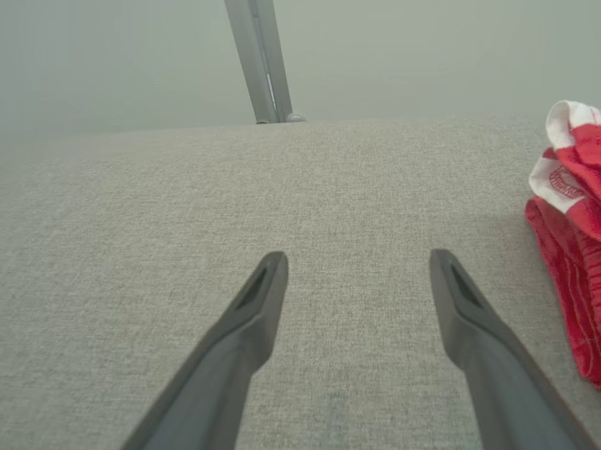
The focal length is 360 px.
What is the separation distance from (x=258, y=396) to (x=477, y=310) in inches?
4.14

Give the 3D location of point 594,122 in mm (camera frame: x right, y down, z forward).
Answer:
(127, -45, 140)

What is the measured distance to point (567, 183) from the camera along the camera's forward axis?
141 millimetres

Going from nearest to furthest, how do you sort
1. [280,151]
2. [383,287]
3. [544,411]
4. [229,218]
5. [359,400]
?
[544,411]
[359,400]
[383,287]
[229,218]
[280,151]

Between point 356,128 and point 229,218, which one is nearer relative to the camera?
point 229,218

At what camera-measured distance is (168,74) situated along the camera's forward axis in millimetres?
620

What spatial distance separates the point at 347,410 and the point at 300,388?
2.2cm

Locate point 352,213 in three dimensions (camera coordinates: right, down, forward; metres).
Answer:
(0.033, -0.007, 0.227)

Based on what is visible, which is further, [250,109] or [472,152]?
[250,109]

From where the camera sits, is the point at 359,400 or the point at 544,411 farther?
the point at 359,400

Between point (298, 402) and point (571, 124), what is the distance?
0.166 meters

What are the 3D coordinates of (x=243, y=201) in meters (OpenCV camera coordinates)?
(-0.039, -0.016, 0.252)

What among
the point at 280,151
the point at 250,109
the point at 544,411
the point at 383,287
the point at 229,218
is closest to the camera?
the point at 544,411

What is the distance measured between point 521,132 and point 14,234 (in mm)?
389

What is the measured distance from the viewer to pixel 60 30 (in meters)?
0.603

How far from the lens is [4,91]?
69.5 centimetres

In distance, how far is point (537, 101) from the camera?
528 millimetres

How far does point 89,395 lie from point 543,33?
63.1cm

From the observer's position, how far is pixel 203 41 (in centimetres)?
57.4

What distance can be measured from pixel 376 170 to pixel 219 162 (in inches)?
5.01

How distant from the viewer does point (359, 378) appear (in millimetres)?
149

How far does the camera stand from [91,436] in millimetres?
151

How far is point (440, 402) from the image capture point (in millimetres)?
136
